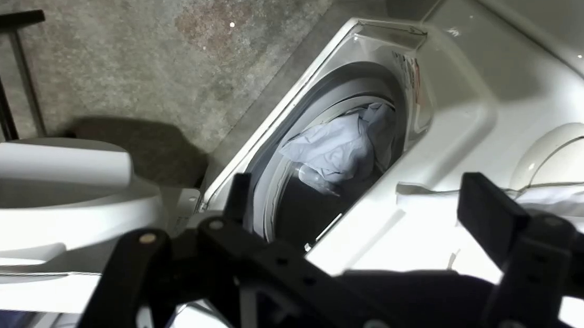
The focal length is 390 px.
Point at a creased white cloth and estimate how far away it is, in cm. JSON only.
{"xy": [344, 145], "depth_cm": 99.9}
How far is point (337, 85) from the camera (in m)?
0.90
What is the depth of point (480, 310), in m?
0.09
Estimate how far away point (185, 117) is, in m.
1.31
